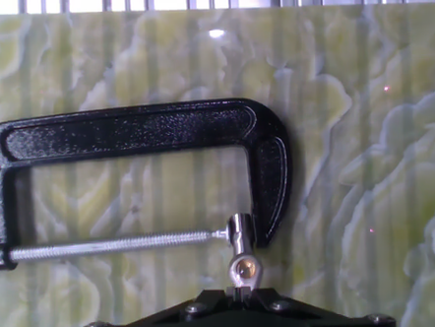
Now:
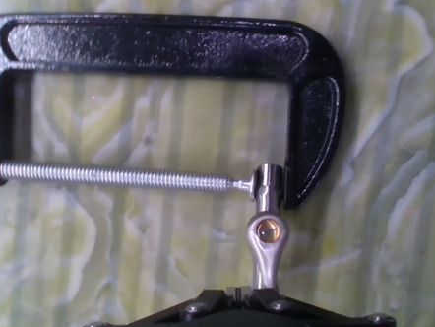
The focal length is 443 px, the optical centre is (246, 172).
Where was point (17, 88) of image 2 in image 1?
[17, 183]
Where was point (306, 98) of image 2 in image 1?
[260, 156]
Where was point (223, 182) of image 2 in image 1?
[203, 234]
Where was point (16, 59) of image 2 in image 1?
[15, 159]
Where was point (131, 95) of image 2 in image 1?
[116, 174]
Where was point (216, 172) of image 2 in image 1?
[196, 227]
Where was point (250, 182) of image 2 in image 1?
[225, 231]
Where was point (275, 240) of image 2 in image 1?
[252, 275]
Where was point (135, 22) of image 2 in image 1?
[113, 115]
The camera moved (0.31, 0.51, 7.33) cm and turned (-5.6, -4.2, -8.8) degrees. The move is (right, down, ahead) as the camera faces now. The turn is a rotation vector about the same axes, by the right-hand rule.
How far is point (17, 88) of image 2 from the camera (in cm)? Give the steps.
In image 1: (17, 183)
Lens distortion: small
Without the rotation = (17, 183) rotated by (5.6, 4.2, 8.8) degrees = (60, 108)
Shift in x = 60 − 17 = 43 px
Pixels from centre = 60 − 246 = -186 px
Depth = (focal length × move right − pixels from centre × move ahead) ÷ shift = (443 × 0.31 − (-186) × 7.33) ÷ 43 = (137.33 − (-1363.38)) ÷ 43 = 1500.71 ÷ 43 = 34.9 cm
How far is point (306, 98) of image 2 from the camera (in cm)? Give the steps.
In image 1: (260, 156)
Lens distortion: small
Without the rotation = (260, 156) rotated by (5.6, 4.2, 8.8) degrees = (298, 117)
Shift in y = 117 − 98 = 19 px
Pixels from centre = 117 − 172 = -55 px
Depth = (focal length × move down − pixels from centre × move ahead) ÷ shift = (443 × 0.51 − (-55) × 7.33) ÷ 19 = (225.93 − (-403.15)) ÷ 19 = 629.08 ÷ 19 = 33.1 cm
